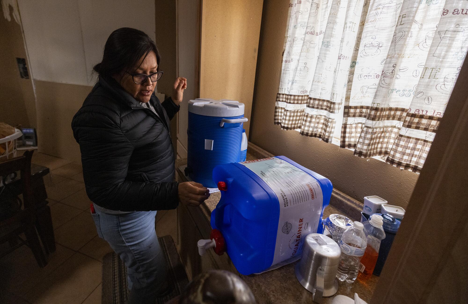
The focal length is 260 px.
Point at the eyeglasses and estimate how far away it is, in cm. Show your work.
Position in the image: (145, 76)
Endpoints: (132, 77), (162, 75)
Apparent size = sqrt((162 - 132)^2 + (77 - 75)^2) = 30 px
Real size ≈ 12.6 cm
Distance from the camera = focal length * real size / apparent size = 260 * 12.6 / 30 = 109.2 cm
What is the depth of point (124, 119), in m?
1.026
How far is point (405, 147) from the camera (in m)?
0.987
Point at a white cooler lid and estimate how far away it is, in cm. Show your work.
Position in the image: (216, 107)
Endpoints: (188, 105), (243, 109)
Apparent size = sqrt((243 - 188)^2 + (109 - 105)^2) = 55 px
Real size ≈ 27.7 cm
Distance from the camera = focal length * real size / apparent size = 260 * 27.7 / 55 = 130.9 cm
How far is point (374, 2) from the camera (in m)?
1.013
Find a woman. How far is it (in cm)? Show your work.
Position in the image: (131, 158)
Endpoints: (124, 27), (142, 302)
Apparent size = sqrt((142 - 124)^2 + (302 - 27)^2) = 276 px
Real size ≈ 114.4 cm
Distance from the camera = focal length * real size / apparent size = 260 * 114.4 / 276 = 107.8 cm
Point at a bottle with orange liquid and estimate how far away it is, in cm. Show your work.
Position in the image: (372, 246)
Endpoints: (364, 281), (377, 214)
Apparent size = sqrt((377 - 364)^2 + (281 - 214)^2) = 68 px
Real size ≈ 23.4 cm
Distance from the camera = focal length * real size / apparent size = 260 * 23.4 / 68 = 89.5 cm
